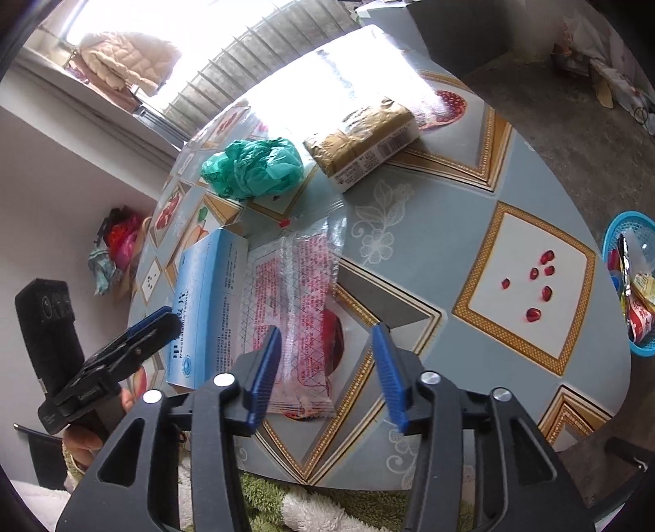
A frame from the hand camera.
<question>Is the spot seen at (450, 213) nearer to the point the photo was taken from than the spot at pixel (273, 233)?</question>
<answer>yes</answer>
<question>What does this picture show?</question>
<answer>Black gripper jaws with blue tips reach toward a patterned table holding a crumpled green bag, a gold packet, a blue and white box and a clear plastic packet with red print.</answer>
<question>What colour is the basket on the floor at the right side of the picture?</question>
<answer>The basket is blue.</answer>
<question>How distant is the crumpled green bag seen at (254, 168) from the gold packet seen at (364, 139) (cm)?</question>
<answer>That's roughly 8.4 cm.</answer>
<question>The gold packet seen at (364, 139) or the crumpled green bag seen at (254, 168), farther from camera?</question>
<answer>The more distant is the crumpled green bag.</answer>
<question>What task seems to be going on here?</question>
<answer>Picking up items from a table</answer>
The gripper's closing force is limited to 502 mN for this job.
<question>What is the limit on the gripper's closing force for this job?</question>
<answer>502 mN</answer>
